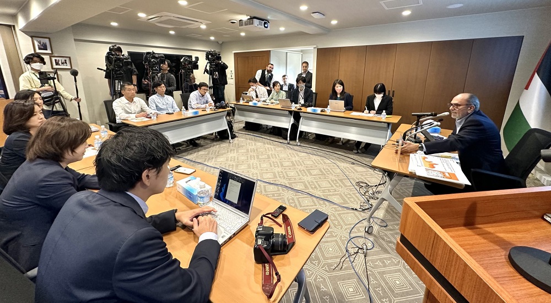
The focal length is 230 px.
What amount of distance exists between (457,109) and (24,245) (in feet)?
10.9

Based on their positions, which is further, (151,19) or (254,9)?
(151,19)

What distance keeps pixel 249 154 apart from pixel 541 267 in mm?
3997

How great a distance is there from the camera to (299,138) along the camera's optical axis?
5.42m

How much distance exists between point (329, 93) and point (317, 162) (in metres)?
3.26

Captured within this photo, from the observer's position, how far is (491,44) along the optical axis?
4309 mm

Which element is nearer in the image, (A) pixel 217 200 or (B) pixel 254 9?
(A) pixel 217 200

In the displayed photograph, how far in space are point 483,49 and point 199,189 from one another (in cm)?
578

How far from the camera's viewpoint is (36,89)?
4113mm

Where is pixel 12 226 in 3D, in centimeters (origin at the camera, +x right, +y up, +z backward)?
(-128, -37, -113)

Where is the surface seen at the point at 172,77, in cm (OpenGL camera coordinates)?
(-284, 203, -634)

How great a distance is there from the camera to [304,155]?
4359mm

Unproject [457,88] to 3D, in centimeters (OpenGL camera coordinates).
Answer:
(379, 132, -482)

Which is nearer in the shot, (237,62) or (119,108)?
(119,108)

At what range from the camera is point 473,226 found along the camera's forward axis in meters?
0.85

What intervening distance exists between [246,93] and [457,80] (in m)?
5.28

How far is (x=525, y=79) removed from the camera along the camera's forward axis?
165 inches

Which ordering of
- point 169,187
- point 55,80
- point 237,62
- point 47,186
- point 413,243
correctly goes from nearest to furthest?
point 413,243
point 47,186
point 169,187
point 55,80
point 237,62

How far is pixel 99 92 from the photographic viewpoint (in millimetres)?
6309

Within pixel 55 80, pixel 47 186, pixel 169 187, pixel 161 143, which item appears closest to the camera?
pixel 161 143

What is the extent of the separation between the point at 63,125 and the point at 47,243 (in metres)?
0.81

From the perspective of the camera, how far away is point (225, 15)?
15.2ft

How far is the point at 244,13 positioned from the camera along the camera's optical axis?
4285mm
